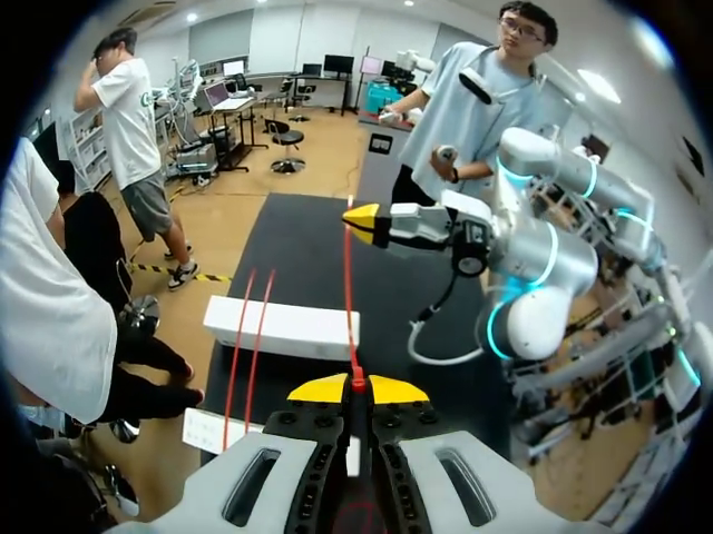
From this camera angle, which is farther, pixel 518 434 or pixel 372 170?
pixel 372 170

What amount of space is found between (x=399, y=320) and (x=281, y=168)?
86.55 inches

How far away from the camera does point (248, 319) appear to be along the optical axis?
366 mm

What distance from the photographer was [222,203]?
177.5 cm

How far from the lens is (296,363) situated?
0.441m

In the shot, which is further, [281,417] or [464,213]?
[464,213]

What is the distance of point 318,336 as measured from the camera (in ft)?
1.224

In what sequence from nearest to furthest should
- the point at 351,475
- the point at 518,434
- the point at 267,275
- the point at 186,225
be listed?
the point at 351,475, the point at 267,275, the point at 518,434, the point at 186,225

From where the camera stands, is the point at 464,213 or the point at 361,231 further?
the point at 361,231

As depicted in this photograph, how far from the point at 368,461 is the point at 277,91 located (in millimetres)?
3442

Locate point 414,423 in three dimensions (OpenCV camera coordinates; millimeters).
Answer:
(16, 46, 61)

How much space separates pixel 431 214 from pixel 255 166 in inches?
99.37

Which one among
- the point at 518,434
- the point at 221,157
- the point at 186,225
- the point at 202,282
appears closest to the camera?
the point at 518,434

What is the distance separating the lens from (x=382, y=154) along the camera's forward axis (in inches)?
61.27

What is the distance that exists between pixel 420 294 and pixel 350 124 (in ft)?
12.131

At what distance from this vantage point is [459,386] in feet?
1.523

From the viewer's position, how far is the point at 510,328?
0.271m

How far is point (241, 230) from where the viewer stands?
1.626 metres

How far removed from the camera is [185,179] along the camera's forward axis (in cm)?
191.4

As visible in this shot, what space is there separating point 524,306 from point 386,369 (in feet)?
1.009

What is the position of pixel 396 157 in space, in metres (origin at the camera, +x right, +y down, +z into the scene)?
(0.252, -0.858, 1.569)

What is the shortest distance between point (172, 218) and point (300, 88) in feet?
9.517

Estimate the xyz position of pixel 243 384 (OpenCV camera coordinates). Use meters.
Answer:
(-0.234, 0.218, 0.389)
